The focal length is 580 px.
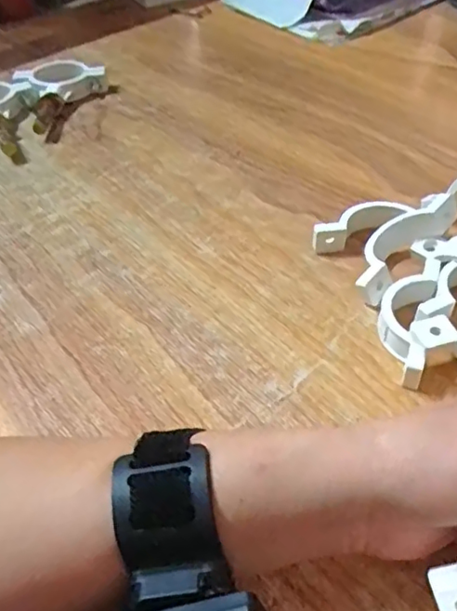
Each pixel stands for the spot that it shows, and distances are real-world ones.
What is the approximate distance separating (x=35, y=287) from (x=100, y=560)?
0.213 m

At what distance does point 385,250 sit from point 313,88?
0.899ft

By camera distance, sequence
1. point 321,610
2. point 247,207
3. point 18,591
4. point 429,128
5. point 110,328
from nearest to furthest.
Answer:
1. point 18,591
2. point 321,610
3. point 110,328
4. point 247,207
5. point 429,128

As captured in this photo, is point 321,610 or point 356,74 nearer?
point 321,610

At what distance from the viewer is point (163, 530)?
0.200 metres

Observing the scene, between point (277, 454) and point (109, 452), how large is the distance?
0.065m

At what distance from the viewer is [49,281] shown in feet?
1.237

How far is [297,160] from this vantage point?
475 mm

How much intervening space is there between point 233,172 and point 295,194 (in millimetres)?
59

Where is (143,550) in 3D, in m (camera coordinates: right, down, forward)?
(-0.030, 0.086, 0.202)

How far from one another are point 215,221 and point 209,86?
219 millimetres

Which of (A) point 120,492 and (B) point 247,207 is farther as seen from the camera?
(B) point 247,207

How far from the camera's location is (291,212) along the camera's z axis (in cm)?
42.3

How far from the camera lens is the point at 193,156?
482 millimetres

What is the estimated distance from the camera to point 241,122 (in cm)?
52.2

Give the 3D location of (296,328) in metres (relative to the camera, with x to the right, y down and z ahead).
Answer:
(0.040, 0.014, 0.344)

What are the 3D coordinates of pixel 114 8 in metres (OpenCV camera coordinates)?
(-0.146, -0.379, 0.758)

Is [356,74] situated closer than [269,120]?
No

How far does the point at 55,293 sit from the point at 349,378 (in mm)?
190

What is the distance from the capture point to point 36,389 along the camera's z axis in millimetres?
316

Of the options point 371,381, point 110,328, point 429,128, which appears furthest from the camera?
point 429,128

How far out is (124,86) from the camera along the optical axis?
23.09 inches

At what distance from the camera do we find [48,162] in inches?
19.08
